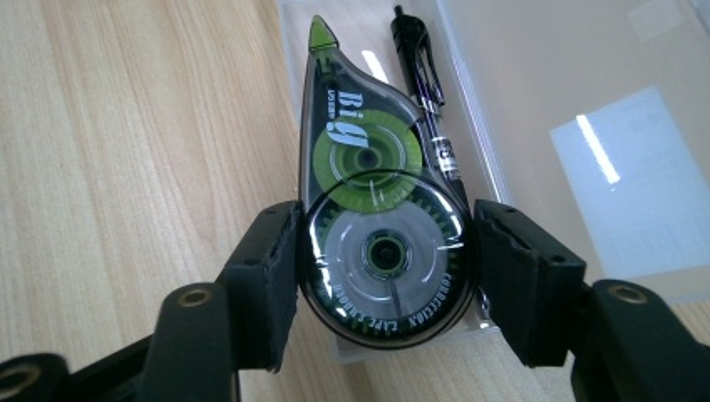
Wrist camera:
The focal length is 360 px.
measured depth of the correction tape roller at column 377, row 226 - 8.7 cm
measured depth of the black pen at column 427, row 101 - 15.8 cm
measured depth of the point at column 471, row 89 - 17.4 cm
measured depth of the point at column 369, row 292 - 8.4 cm
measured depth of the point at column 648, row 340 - 5.5 cm
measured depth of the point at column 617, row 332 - 5.6 cm
